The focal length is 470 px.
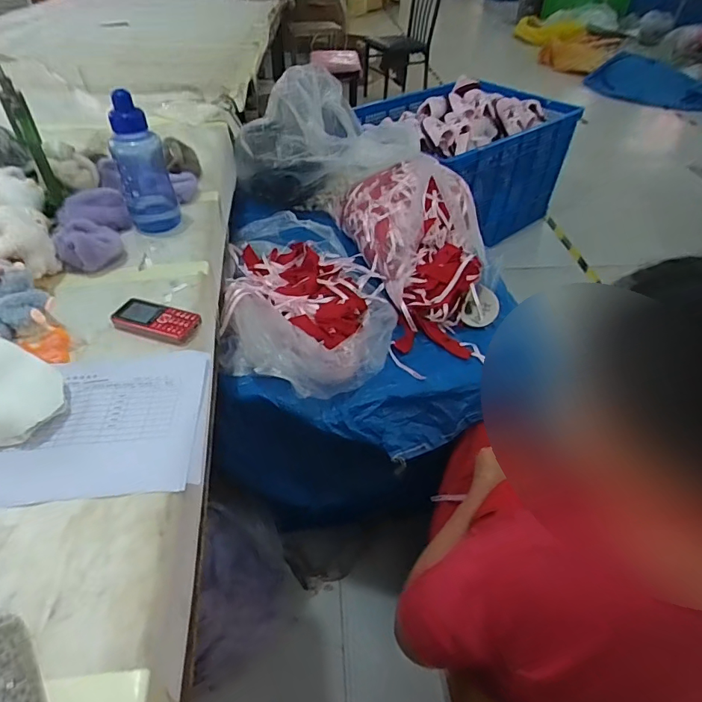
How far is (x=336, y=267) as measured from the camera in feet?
3.342

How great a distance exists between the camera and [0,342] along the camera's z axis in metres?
0.600

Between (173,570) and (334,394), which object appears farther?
(334,394)

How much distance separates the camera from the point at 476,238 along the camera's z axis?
104.2cm

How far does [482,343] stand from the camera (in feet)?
3.057

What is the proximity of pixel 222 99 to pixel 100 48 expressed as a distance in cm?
65.6

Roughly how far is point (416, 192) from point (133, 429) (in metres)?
0.774

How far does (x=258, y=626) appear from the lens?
3.021 feet

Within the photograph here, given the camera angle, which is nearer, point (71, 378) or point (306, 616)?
point (71, 378)

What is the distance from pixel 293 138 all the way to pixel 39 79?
0.826 metres

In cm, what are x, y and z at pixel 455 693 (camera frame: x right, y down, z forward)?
(16.3, 53.0, 72.1)

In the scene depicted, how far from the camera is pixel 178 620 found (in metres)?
0.481

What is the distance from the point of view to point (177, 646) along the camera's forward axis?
1.544 ft

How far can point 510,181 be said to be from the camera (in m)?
1.872

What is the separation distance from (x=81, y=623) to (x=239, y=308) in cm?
59.1

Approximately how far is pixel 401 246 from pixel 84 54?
4.484ft

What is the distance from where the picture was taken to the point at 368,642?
39.86 inches

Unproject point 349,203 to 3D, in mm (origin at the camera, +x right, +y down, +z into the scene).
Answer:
(-5, -372, 1174)

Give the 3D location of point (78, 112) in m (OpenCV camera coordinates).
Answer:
(-0.758, -0.665, 1.296)

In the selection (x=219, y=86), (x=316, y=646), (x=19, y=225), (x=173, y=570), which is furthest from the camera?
(x=219, y=86)

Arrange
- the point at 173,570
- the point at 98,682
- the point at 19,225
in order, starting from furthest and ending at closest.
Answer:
the point at 19,225 > the point at 173,570 > the point at 98,682

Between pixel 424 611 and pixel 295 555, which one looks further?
pixel 295 555

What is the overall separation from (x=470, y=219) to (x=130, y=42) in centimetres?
145.5
